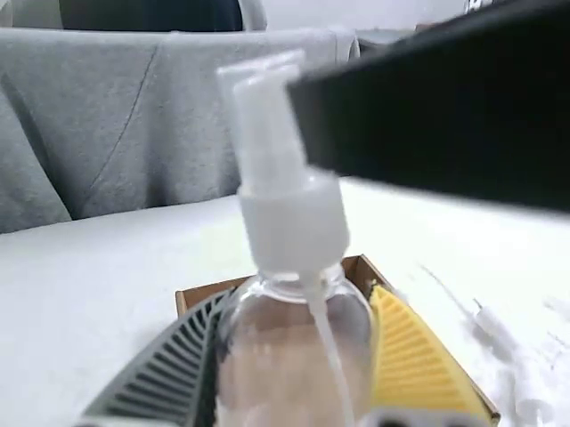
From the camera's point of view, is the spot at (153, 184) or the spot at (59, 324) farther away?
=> spot at (153, 184)
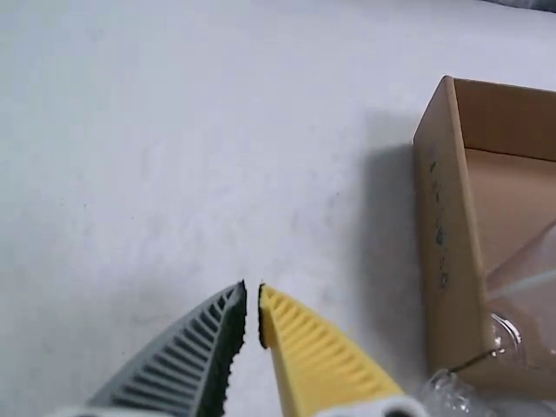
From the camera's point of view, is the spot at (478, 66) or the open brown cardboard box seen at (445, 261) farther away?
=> spot at (478, 66)
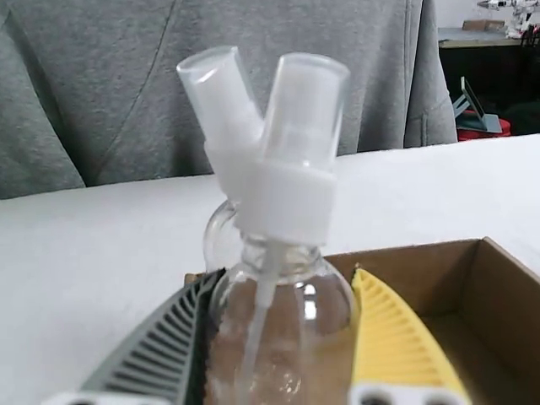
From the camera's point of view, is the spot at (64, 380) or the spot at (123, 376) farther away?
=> spot at (64, 380)
